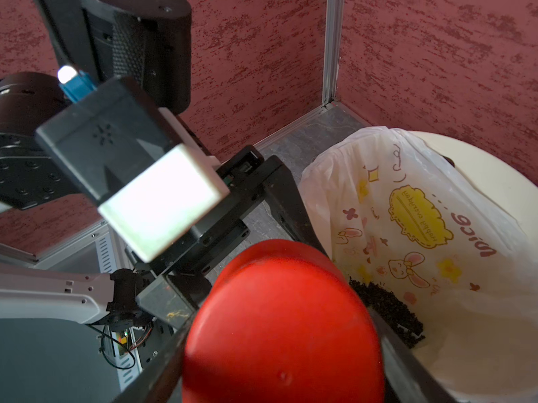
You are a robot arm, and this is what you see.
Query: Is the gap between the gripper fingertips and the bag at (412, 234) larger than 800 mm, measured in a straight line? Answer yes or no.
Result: No
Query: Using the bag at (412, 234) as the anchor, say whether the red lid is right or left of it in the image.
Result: Left
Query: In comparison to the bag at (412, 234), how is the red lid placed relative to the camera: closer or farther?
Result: Closer
